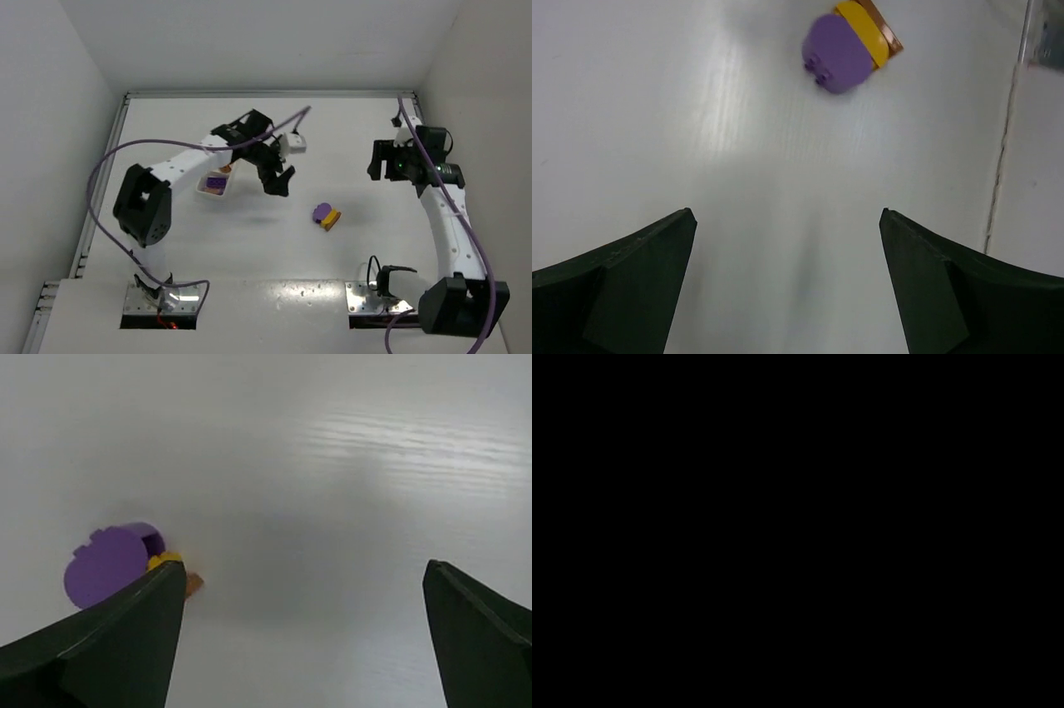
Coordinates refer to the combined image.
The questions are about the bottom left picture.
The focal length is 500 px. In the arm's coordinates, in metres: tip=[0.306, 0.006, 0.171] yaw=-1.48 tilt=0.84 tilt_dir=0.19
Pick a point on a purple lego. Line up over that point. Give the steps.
Purple lego: at (105, 563)
Going straight down, the gripper lands at: (336, 521)
Gap right in the image ≈ -0.145 m
Gap up in the image ≈ -0.026 m
Image right, in the arm's axes = (cos(yaw), sin(yaw)) = (cos(-1.48), sin(-1.48)) = (0.091, -0.996)
Image up, in the arm's axes = (-sin(yaw), cos(yaw)) = (0.996, 0.091)
Move = gap right × image right + gap up × image up = -0.145 × (0.091, -0.996) + (-0.026) × (0.996, 0.091) = (-0.039, 0.142) m
Goal = tip + move = (0.306, 0.006) + (-0.039, 0.142) = (0.267, 0.148) m
Length of the move = √((-0.039)² + 0.142²) = 0.147 m
Lined up before moving (within 0.02 m)? 0.147 ≥ 0.02, so no
